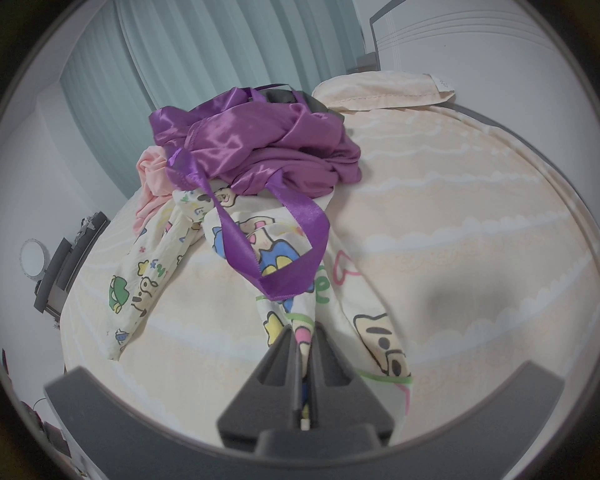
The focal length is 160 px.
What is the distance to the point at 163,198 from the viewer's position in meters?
0.178

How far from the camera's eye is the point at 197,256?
169mm

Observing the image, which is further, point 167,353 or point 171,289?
point 171,289

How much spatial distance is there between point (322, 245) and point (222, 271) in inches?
4.22

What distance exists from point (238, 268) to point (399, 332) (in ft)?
0.331

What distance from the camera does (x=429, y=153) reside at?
0.180m

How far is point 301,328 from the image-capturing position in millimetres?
73

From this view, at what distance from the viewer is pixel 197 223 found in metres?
0.173

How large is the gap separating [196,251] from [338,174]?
0.598ft

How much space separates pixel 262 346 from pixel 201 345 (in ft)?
0.182

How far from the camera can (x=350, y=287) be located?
0.310 ft

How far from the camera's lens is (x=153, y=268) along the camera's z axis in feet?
0.471

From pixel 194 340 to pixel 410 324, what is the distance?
6.25 inches

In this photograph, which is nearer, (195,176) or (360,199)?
(195,176)

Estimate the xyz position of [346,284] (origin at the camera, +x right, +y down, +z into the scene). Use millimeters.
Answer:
(29, 27, 96)

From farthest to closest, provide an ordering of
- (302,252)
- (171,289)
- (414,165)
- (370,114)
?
(370,114), (414,165), (171,289), (302,252)

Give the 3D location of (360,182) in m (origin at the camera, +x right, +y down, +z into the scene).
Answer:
(0.071, -0.066, 0.173)

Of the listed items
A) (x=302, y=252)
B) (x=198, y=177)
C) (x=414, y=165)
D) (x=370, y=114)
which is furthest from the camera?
(x=370, y=114)

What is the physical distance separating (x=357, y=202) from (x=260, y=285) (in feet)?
0.407

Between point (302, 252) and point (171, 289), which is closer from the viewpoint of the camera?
point (302, 252)

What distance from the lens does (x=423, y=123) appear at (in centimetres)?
25.3

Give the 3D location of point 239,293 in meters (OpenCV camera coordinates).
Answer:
(-0.049, 0.043, 0.124)

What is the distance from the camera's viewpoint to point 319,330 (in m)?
0.077
